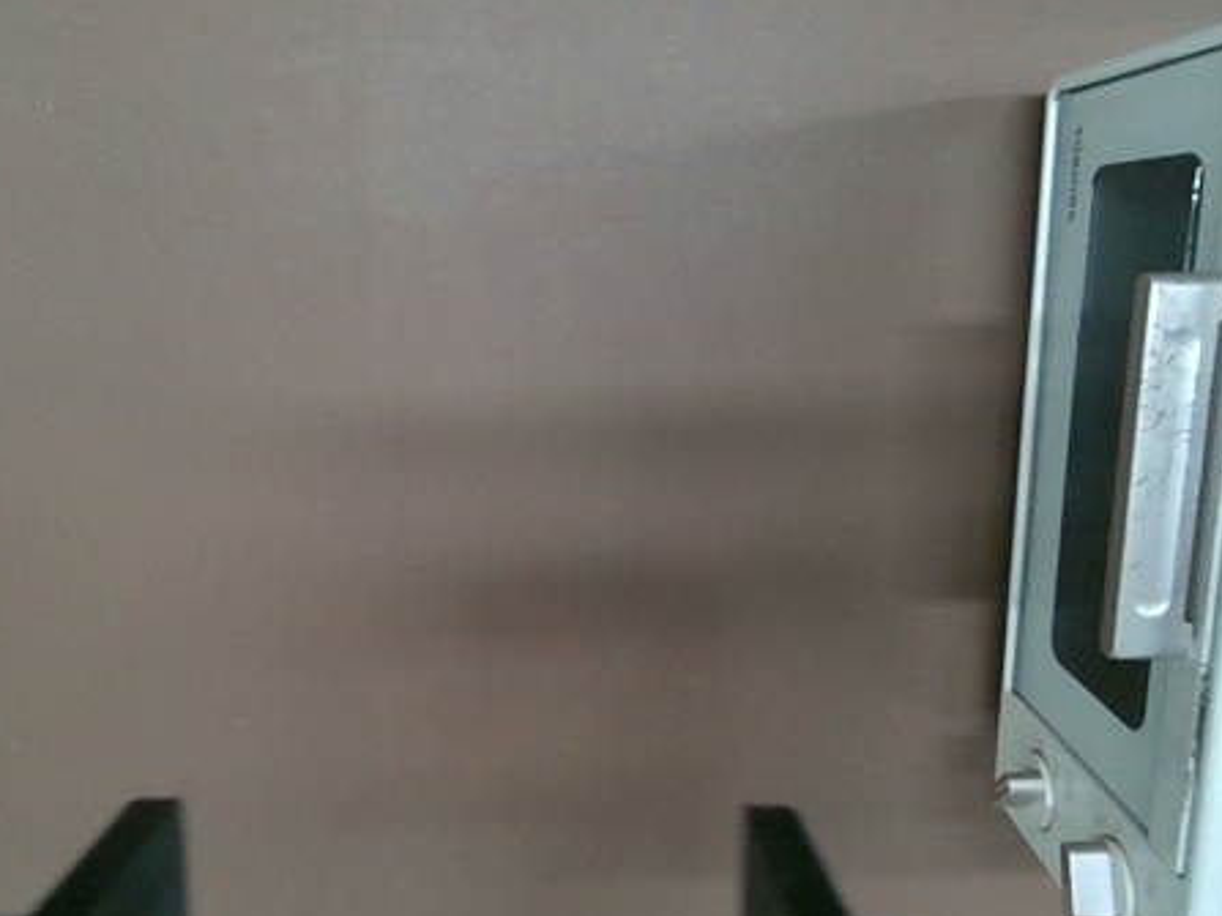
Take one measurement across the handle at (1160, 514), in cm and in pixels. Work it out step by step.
Real size ≈ 13.5 cm
Endpoints: (1145, 658), (1187, 275)
Size in the image = √((1187 - 1145)² + (658 - 275)²) = 385 px
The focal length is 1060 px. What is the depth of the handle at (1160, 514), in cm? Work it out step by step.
Distance = focal length · real size / size in the image = 1060 · 13.5 / 385 = 37.2 cm
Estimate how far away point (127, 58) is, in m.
0.521
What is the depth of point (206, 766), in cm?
59.8
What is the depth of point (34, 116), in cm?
52.7
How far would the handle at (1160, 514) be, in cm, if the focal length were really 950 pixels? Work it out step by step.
Distance = focal length · real size / size in the image = 950 · 13.5 / 385 = 33.3 cm
